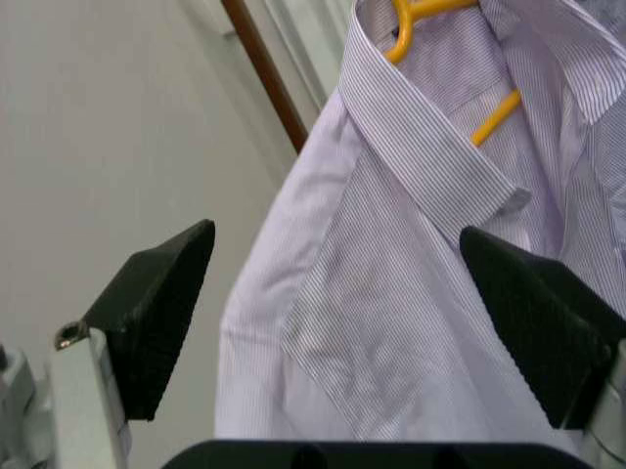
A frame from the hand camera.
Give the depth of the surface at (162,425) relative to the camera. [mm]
474 mm.
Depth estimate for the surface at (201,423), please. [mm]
526 mm.
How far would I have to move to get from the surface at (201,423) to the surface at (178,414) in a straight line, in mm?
45 mm.
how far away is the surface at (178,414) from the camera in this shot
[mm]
496 mm.
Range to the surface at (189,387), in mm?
521 mm.
